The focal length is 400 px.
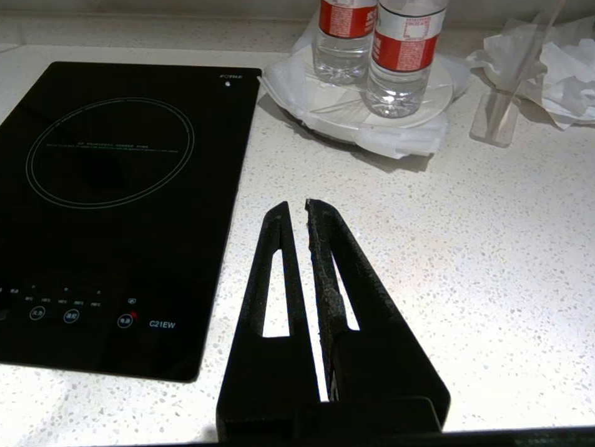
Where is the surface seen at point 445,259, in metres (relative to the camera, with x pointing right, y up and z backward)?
(0.131, -0.032, -0.369)

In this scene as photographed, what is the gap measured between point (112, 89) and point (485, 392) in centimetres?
52.2

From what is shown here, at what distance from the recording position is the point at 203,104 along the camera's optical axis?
0.495 meters

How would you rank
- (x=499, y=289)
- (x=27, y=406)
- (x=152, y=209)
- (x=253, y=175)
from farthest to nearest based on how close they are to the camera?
(x=253, y=175) > (x=152, y=209) > (x=499, y=289) > (x=27, y=406)

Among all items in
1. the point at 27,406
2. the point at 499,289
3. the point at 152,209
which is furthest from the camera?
the point at 152,209

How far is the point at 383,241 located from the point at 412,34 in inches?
7.41

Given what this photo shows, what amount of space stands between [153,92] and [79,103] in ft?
0.302

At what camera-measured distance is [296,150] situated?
453mm

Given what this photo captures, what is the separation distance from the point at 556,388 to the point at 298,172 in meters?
0.286

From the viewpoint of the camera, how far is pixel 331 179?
0.426 metres

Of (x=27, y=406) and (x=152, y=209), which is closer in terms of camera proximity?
(x=27, y=406)

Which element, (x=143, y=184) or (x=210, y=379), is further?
(x=143, y=184)

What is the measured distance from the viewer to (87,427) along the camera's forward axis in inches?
10.68

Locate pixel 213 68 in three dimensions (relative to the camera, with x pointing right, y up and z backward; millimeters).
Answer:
(-115, 211, -545)

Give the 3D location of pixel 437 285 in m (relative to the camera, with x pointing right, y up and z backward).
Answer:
(0.119, -0.053, -0.353)

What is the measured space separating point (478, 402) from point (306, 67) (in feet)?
1.285

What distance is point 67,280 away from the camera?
13.22 inches

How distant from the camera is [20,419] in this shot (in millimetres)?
272

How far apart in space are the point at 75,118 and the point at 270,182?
25.8cm

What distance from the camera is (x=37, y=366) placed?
11.52 inches

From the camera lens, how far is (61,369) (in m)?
0.293

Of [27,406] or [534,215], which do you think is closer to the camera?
[27,406]

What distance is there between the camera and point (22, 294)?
1.072 feet
